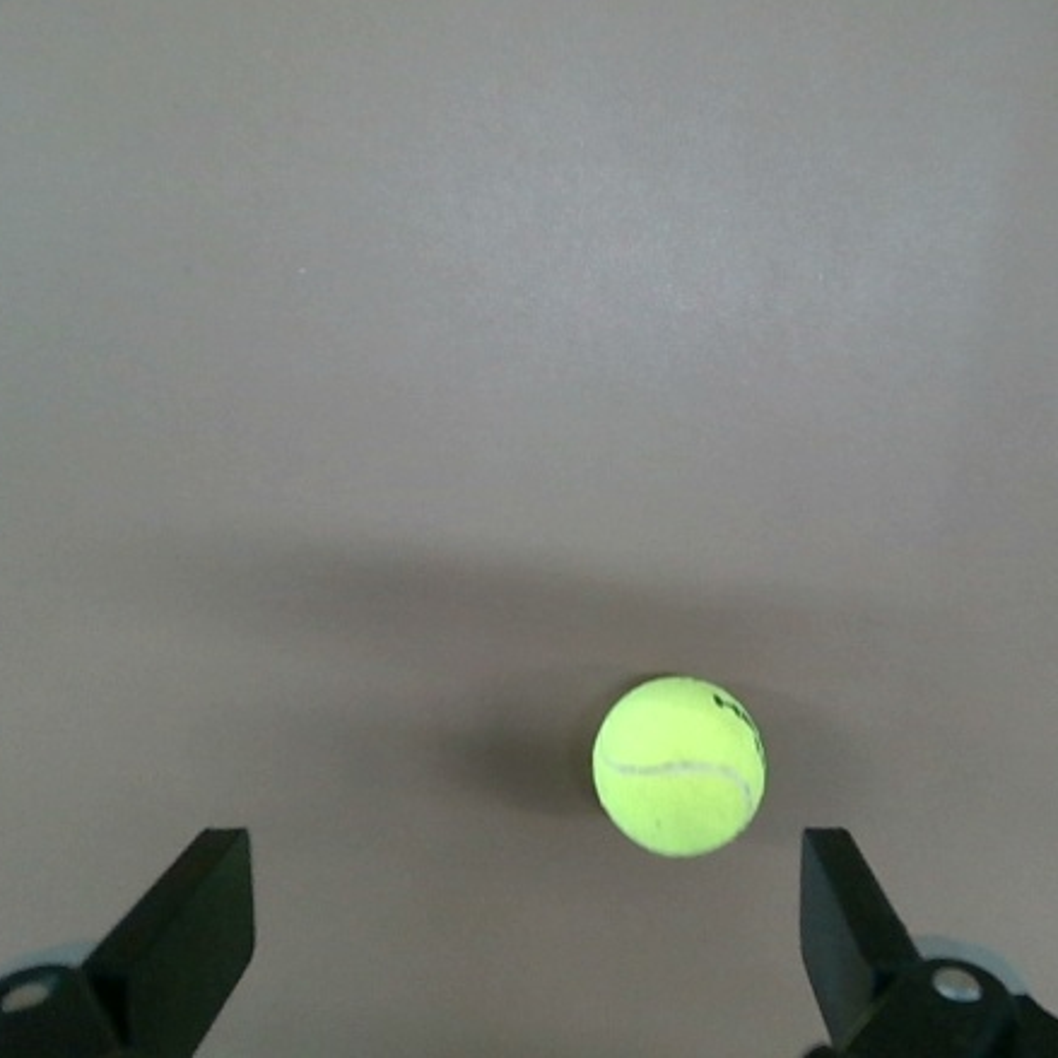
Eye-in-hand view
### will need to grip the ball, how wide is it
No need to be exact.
3 inches

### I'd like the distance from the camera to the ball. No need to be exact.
13 inches

